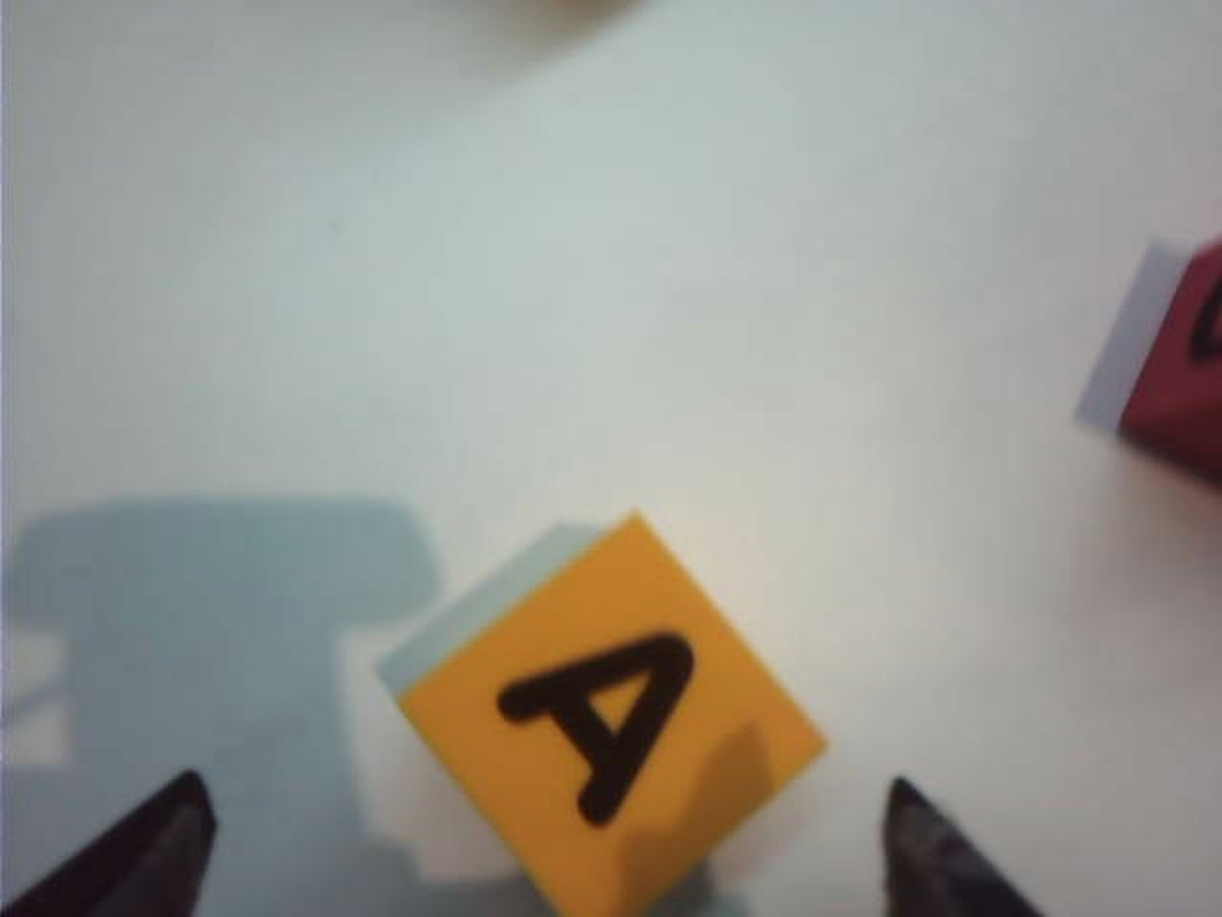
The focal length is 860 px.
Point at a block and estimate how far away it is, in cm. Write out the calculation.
Position in the image: (608, 742)
Edges: (517, 600), (709, 848)
Span in pixels = sqrt((709 - 517)^2 + (848 - 600)^2) = 314 px
True span: about 4.9 cm
Depth = focal length * true span / span in pixels = 860 * 4.9 / 314 = 13.4 cm
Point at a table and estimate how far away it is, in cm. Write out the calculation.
Position in the image: (764, 287)
Edges: (14, 458), (1140, 458)
Span in pixels = 1140 - 14 = 1126 px
True span: about 25.2 cm
Depth = focal length * true span / span in pixels = 860 * 25.2 / 1126 = 19.2 cm
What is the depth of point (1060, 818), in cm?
18.9
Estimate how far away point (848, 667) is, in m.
0.191
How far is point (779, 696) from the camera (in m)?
0.140
